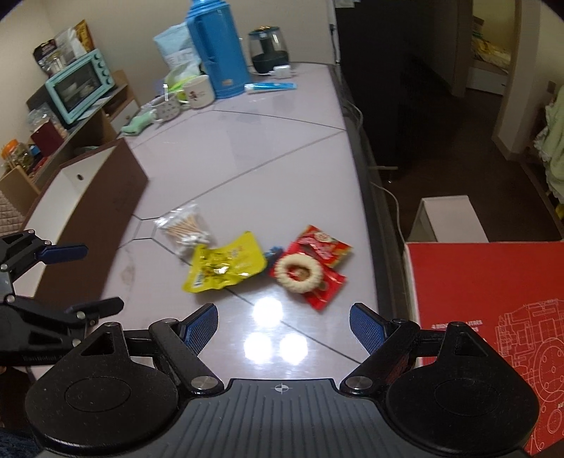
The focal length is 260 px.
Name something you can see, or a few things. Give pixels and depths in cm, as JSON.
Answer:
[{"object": "yellow snack packet", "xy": [226, 266], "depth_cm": 32.7}, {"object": "toothpaste tube", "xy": [271, 86], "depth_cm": 64.0}, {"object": "red snack packet", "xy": [321, 268], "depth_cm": 29.7}, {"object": "dark jar", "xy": [268, 48], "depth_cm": 67.6}, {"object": "red box", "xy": [494, 317], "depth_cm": 30.8}, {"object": "blue thermos", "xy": [219, 49], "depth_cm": 55.7}]

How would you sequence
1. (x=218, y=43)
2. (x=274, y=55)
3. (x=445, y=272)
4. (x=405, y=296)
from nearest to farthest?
(x=405, y=296) < (x=445, y=272) < (x=218, y=43) < (x=274, y=55)

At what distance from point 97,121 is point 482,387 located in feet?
5.302

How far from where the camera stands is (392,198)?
1.329m

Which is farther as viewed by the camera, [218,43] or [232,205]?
[218,43]

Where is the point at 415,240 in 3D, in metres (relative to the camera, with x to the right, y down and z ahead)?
(0.585, -0.020, 1.039)

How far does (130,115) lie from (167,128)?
3.106ft

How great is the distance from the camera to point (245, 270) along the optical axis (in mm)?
315

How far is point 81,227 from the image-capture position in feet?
1.058

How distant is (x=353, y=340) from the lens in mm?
270

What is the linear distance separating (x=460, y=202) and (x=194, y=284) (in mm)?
994

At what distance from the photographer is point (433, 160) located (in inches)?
56.66

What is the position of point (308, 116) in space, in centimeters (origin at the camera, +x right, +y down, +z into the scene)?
(6.1, -28.8, 53.9)

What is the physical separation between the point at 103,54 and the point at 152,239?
4.910ft

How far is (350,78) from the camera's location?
2.949 ft

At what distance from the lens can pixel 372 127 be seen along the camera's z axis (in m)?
1.121

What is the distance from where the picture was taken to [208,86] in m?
0.637

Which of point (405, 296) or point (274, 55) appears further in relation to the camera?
point (274, 55)
